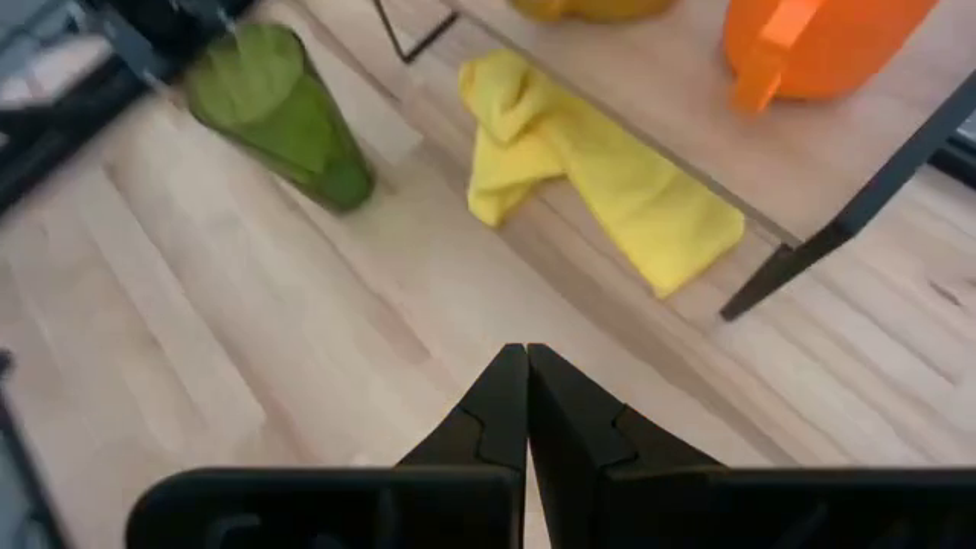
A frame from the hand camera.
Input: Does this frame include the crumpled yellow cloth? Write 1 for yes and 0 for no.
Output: 1
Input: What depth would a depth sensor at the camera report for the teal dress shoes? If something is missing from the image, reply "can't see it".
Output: can't see it
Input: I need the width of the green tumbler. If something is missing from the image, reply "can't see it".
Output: Approx. 0.075 m
